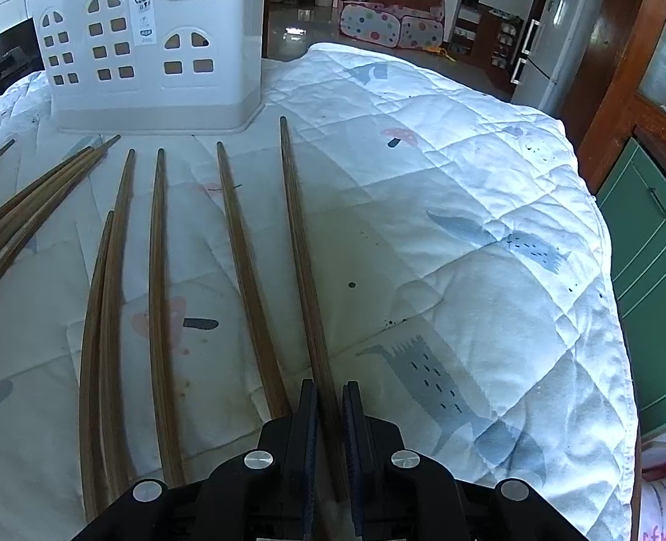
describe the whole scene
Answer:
Several slim brown wooden sticks lie on a pale quilted cover printed with animal shapes, some spaced apart and others bunched at the left. A white plastic basket with cutout holes sits at the back, and black gripper fingers come in from the bottom around one of the sticks. Beyond the cover there's a room with a fridge, a polka-dot fabric item on the floor and a green cabinet on the right.
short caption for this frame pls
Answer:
Gripper over wooden sticks on quilt
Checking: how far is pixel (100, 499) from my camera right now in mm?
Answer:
85
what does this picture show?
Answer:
A black two-fingered gripper reaches toward thin wooden sticks laid out on a white quilted cover, with a white plastic basket behind them.
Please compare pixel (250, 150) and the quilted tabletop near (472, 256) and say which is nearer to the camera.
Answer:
quilted tabletop near (472, 256)
